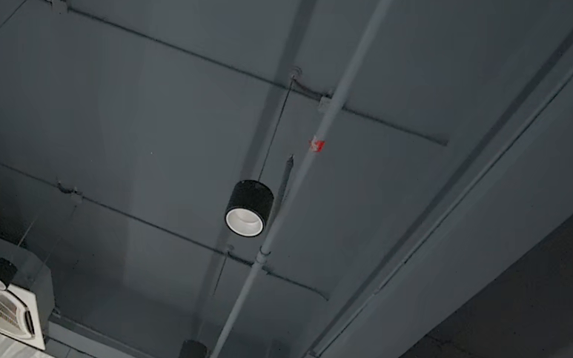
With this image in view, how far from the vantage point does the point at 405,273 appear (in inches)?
106.21

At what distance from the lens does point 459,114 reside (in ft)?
8.81

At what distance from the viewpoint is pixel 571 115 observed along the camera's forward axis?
1987 millimetres

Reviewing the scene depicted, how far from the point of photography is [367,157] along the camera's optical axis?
2.93 metres

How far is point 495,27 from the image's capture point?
2.41 meters

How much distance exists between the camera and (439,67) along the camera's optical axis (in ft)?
8.38

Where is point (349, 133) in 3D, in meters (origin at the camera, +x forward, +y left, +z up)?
(2.842, -0.294, 0.205)

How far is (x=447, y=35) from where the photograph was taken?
8.073ft

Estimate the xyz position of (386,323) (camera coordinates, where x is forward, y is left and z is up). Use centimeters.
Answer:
(301.3, -54.1, -79.0)

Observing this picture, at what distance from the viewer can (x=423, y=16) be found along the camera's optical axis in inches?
95.47

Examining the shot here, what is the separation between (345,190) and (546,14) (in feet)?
3.91

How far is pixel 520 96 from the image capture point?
7.416 feet

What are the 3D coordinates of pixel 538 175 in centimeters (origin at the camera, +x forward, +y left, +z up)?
(216.0, -89.6, -0.9)
